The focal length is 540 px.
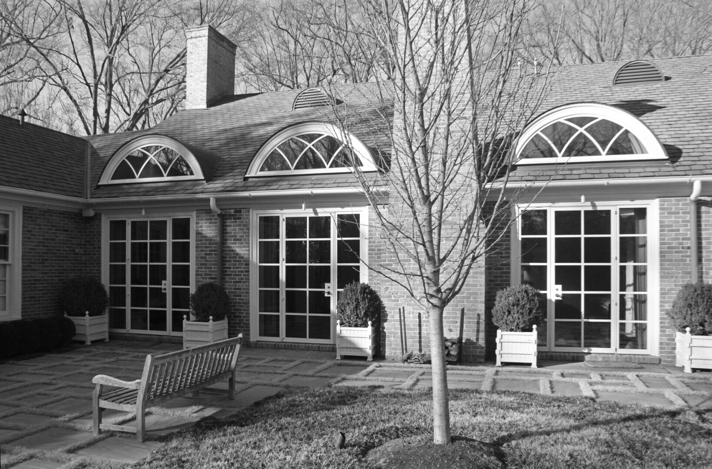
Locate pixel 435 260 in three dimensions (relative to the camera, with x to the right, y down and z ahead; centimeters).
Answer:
(65, 22, 442)

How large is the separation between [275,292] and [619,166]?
6564mm

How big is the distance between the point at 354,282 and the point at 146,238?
4926mm

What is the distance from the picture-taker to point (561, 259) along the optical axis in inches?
360

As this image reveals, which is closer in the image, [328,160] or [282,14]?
[328,160]

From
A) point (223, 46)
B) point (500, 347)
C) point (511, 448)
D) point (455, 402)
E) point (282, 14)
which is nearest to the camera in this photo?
point (511, 448)

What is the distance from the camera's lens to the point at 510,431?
5207 millimetres

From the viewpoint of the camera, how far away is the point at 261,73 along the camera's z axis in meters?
24.1

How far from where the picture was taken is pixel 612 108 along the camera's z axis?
8914 millimetres

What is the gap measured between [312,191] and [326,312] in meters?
2.31

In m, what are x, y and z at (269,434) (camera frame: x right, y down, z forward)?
(-0.84, 1.96, 5.26)

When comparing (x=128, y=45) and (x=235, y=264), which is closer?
(x=235, y=264)

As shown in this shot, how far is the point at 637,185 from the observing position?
871cm

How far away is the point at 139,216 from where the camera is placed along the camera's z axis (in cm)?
1152

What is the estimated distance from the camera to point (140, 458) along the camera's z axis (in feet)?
15.8

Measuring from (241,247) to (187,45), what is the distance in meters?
8.17

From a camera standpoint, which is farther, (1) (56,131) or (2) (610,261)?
(1) (56,131)

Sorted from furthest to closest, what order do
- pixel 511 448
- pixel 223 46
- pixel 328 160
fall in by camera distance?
pixel 223 46, pixel 328 160, pixel 511 448

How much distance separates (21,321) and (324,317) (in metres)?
5.53

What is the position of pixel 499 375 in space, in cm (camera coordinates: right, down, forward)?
(211, 207, 788)

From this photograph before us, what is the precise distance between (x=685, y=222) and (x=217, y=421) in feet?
25.2

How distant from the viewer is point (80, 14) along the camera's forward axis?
77.8 feet

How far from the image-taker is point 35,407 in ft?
21.2
